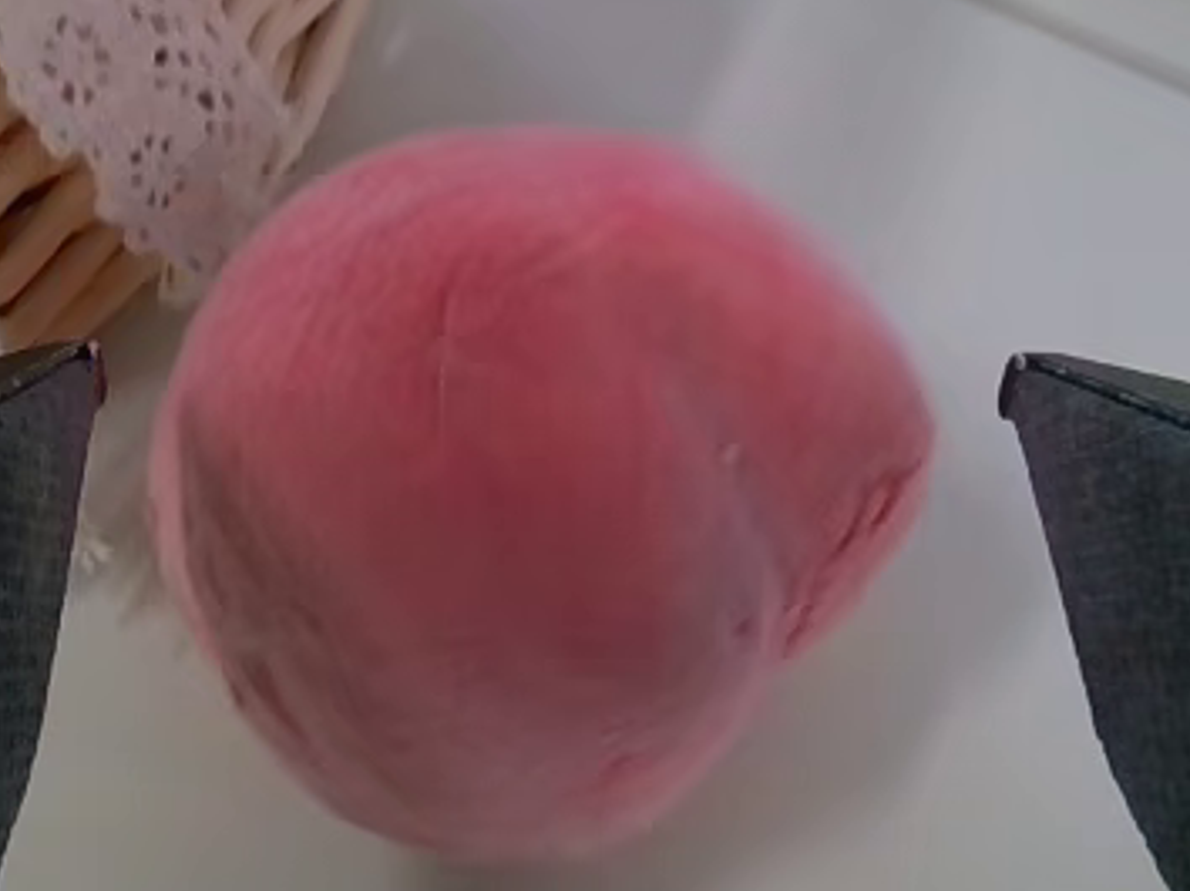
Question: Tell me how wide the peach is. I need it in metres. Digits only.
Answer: 0.064

